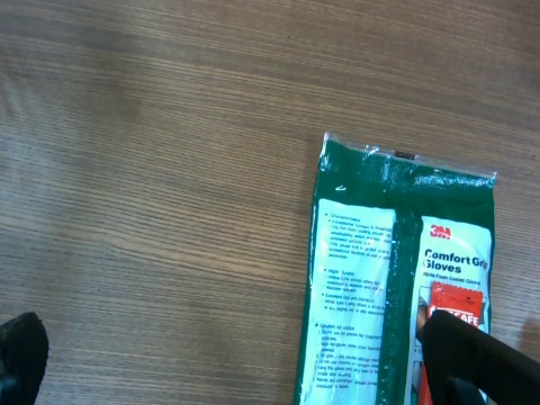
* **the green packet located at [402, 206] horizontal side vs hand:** right
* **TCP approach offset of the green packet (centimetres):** 15
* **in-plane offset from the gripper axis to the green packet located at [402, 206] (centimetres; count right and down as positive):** [11, 4]
